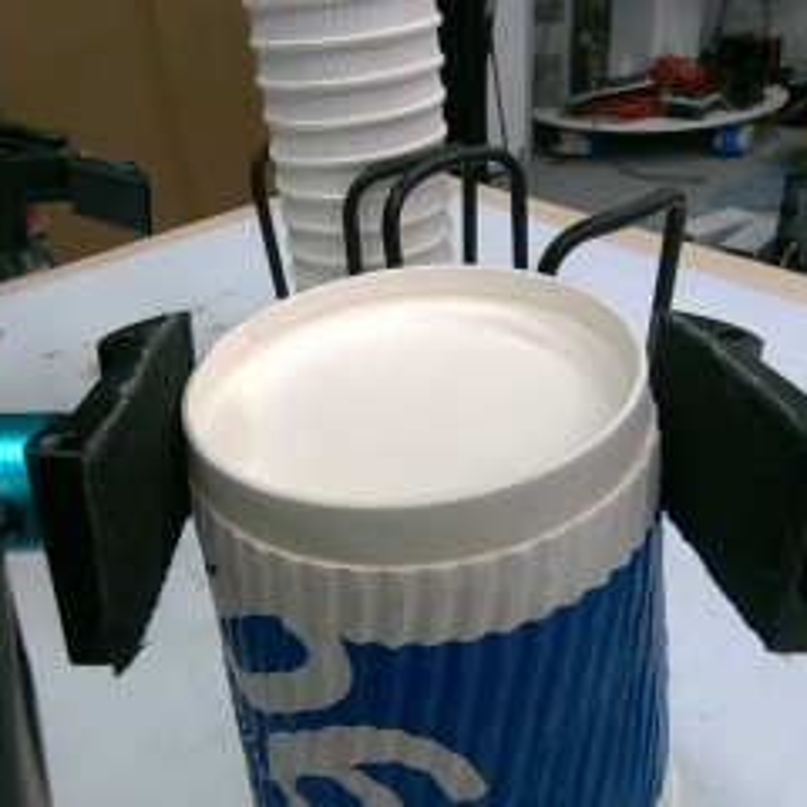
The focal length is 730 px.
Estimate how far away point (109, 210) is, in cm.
29.8
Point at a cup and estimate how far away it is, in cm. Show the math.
Location: (418, 411)
Edge pixels: (204, 546), (657, 530)
Span in pixels = √((657 − 204)² + (546 − 530)²) = 453 px
Physical span ≈ 5.5 cm
Distance = focal length × physical span ÷ span in pixels = 730 × 5.5 ÷ 453 = 8.9 cm
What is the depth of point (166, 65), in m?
1.775
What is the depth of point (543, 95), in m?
2.889
